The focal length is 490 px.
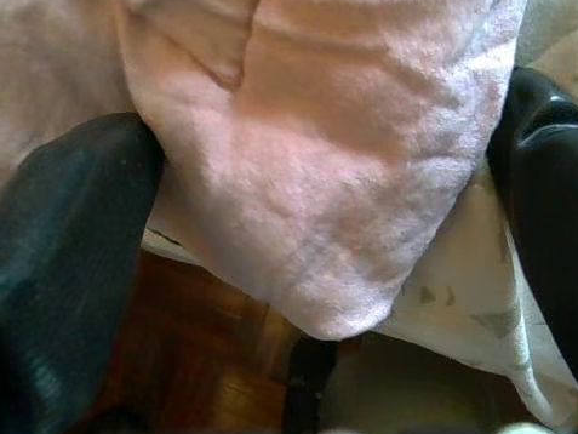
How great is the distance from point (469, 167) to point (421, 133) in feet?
0.046

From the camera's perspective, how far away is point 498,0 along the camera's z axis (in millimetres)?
74

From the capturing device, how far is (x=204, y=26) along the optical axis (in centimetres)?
7.6

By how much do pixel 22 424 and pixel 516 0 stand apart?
0.319 ft

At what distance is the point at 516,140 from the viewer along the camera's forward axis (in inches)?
3.02

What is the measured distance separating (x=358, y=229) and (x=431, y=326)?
0.045 m

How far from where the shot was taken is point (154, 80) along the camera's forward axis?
0.079 metres

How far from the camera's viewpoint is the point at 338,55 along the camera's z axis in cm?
7.1

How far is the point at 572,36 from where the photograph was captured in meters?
0.092

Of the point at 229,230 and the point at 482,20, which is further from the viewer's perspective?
the point at 229,230

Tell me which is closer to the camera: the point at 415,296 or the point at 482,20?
the point at 482,20

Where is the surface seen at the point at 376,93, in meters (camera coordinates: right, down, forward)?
(0.013, -0.019, 0.073)

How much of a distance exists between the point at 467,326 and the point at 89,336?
8.1 centimetres

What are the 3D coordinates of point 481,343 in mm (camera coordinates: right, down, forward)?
(46, 30, 114)

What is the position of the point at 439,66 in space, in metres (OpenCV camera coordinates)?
(0.023, -0.023, 0.071)

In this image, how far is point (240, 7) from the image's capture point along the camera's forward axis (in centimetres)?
7.3

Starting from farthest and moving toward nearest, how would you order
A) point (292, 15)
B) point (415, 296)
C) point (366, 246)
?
point (415, 296) → point (366, 246) → point (292, 15)

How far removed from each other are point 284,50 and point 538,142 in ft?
0.140

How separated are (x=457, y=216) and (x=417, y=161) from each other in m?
0.022

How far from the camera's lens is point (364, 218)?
3.37 inches

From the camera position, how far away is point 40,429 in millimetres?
66

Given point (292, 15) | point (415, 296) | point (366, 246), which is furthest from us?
point (415, 296)

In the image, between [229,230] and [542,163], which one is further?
[229,230]
